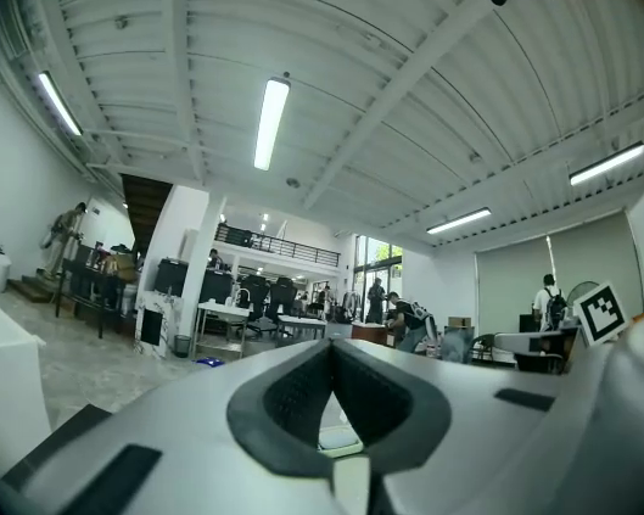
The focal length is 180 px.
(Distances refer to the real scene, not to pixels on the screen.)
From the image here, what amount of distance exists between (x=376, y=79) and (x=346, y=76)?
0.909 feet

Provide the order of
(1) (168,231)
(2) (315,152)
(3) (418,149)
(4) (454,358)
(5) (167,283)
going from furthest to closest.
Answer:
(4) (454,358), (1) (168,231), (5) (167,283), (2) (315,152), (3) (418,149)

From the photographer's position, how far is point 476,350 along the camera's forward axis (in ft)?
10.132

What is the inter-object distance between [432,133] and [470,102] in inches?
20.94

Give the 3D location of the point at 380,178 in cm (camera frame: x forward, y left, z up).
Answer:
(255.6, -88.3, 119.7)

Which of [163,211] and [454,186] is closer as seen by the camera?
[454,186]

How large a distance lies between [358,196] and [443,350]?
4.147 metres

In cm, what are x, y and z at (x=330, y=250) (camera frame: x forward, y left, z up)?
(643.5, -29.7, 25.4)

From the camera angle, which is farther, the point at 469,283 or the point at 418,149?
the point at 469,283

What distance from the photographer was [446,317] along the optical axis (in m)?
4.333

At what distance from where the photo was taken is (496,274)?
3340mm

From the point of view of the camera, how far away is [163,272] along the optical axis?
2.543 metres

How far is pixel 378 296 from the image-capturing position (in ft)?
15.648

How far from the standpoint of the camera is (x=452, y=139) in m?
1.594

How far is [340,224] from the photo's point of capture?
3852mm

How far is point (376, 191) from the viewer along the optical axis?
2899mm

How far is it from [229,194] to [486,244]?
5696 millimetres

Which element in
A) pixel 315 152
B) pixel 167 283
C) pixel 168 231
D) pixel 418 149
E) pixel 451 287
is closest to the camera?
pixel 418 149

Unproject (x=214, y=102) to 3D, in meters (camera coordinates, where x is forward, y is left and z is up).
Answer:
(1.518, 1.237, 1.730)

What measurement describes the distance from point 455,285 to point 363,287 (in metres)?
3.183

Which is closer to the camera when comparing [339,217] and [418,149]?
[418,149]

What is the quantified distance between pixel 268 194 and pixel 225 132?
1429mm

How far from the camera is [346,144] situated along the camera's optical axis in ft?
6.288
